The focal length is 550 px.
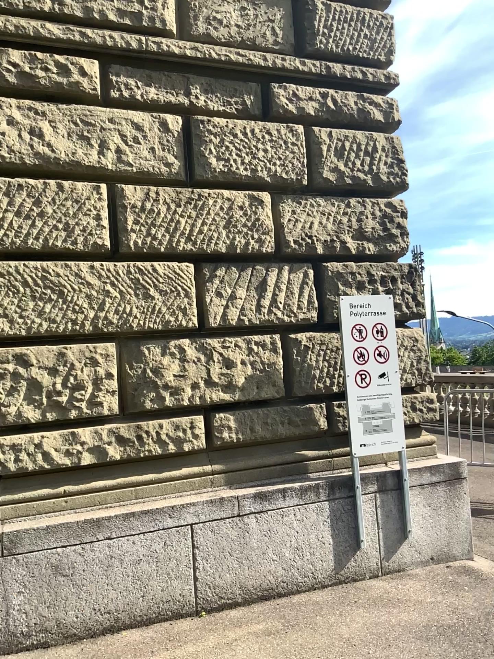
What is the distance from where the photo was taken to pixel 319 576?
3.55 metres

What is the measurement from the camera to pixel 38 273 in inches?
129

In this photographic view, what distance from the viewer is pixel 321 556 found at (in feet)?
11.7

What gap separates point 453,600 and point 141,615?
6.13 ft

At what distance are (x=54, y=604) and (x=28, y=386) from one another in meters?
1.21

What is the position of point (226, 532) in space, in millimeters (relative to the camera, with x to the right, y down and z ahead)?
(-121, 1304, 3402)

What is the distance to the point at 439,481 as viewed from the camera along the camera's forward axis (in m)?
4.00

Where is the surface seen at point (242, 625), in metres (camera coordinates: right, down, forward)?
(-0.02, 1.71, 3.09)

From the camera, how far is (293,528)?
11.7 ft

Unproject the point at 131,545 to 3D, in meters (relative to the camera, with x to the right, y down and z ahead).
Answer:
(-0.67, 1.30, 3.20)

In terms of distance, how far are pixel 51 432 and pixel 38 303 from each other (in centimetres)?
76

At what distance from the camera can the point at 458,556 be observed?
3.97 meters

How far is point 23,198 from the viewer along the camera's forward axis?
10.9 feet

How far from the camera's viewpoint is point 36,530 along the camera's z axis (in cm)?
303

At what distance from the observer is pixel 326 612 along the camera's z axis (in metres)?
3.19
